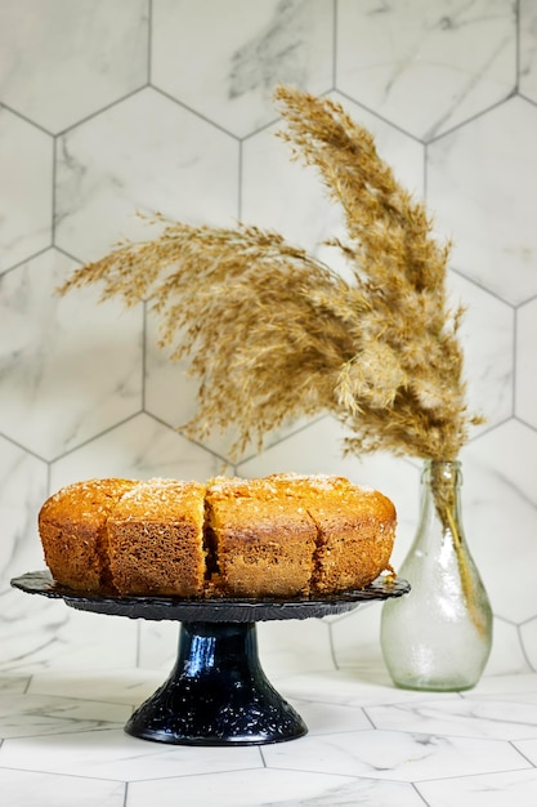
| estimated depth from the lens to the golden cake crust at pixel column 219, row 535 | 1.2m |
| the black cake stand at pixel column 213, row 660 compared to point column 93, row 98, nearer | The black cake stand at pixel column 213, row 660 |
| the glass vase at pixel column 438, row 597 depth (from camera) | 1.4m |
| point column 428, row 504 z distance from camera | 1.5m |
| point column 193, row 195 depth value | 1.6m |
